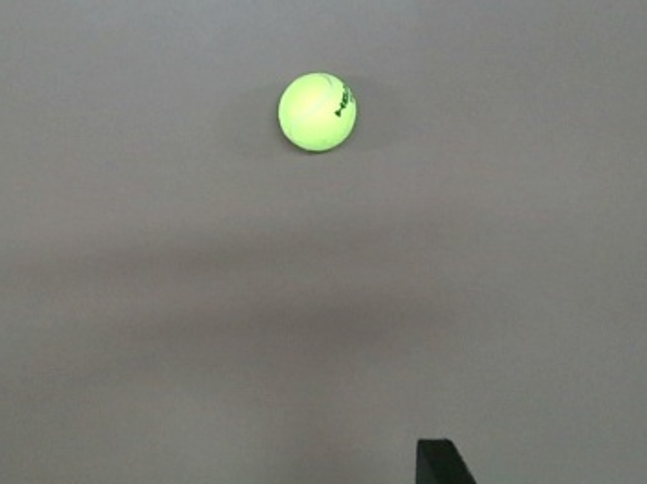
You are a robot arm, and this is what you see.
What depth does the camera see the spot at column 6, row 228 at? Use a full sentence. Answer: Seen from the camera, the spot at column 6, row 228 lies at a depth of 598 millimeters.
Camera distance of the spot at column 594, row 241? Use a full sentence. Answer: From the lens, the spot at column 594, row 241 is about 641 millimeters away.
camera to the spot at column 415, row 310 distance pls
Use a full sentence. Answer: The distance between the lens and the spot at column 415, row 310 is 651 millimeters.
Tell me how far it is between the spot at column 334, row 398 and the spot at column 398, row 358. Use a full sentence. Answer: The direct distance between the spot at column 334, row 398 and the spot at column 398, row 358 works out to 70 millimeters.
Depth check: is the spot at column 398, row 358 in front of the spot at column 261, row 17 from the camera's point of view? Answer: No.
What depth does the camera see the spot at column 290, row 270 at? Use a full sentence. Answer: The spot at column 290, row 270 is at a depth of 631 millimeters.
